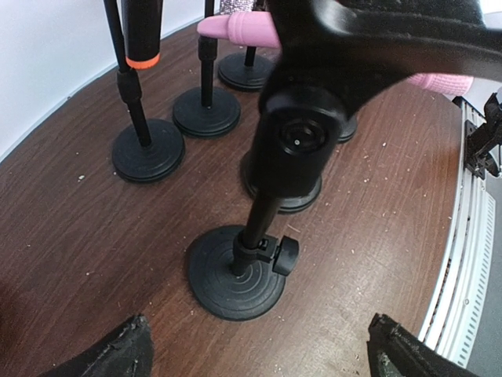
Would someone who claims the black stand at pixel (149, 148) lies left of the image centre be mistaken? Answer in JSON.
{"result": "no"}
To shove the black stand at pixel (149, 148) toward the middle of the image, which side of it do you press on, left or right? Answer in JSON.
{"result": "left"}
